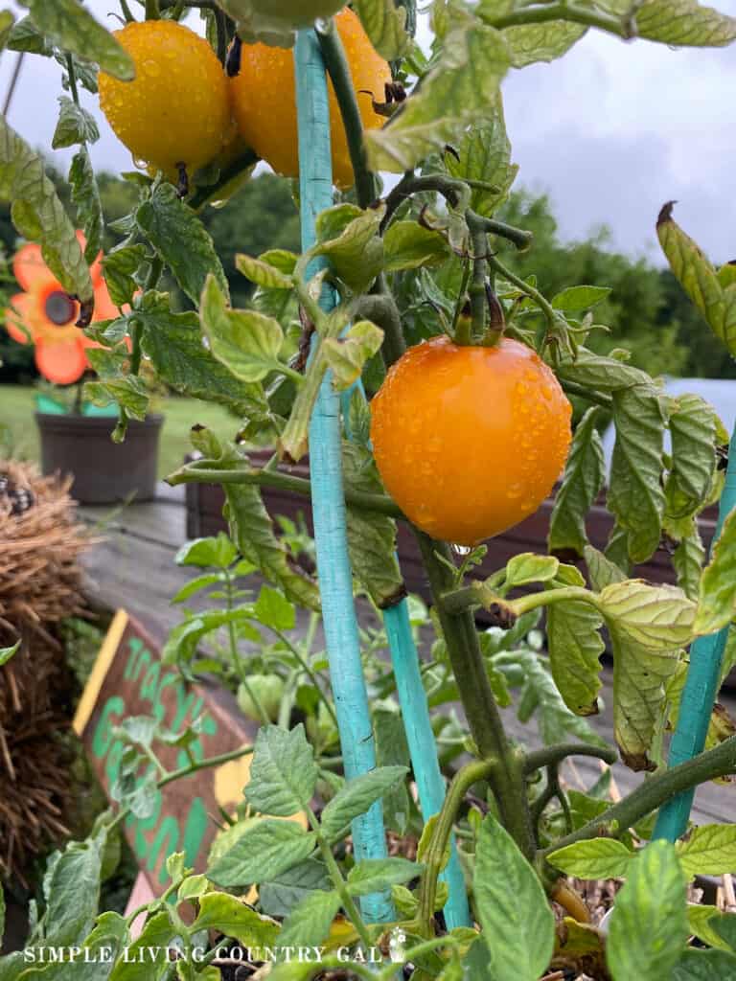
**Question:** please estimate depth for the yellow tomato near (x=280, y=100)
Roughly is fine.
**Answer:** Roughly 46 cm from the viewpoint.

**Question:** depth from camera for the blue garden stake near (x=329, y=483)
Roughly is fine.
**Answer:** Maybe 45 cm.

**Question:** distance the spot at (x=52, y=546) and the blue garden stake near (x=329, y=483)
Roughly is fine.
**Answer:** I'd say 76 cm.

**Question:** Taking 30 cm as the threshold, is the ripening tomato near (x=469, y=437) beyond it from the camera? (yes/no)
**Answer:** Yes

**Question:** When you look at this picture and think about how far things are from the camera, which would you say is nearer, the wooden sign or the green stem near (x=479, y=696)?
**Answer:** The green stem is closer.

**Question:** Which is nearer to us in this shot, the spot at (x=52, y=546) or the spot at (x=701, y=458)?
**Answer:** The spot at (x=701, y=458), by the look of it.

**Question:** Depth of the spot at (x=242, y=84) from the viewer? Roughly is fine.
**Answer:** Around 46 cm.

